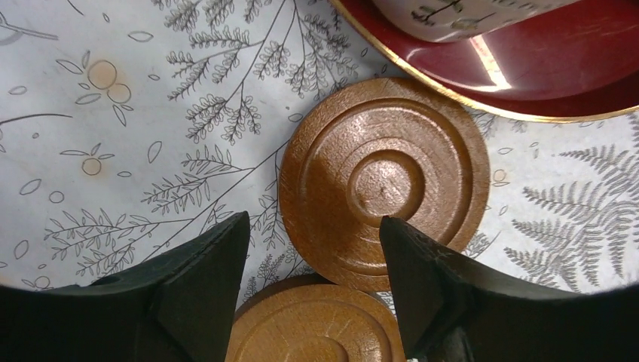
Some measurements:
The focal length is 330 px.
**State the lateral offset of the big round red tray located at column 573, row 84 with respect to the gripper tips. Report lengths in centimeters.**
Maybe 13.5 cm to the right.

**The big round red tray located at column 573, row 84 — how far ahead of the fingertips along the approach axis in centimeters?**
About 6.7 cm, forward only.

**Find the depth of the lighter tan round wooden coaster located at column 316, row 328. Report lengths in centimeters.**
I'd say 17.7 cm.

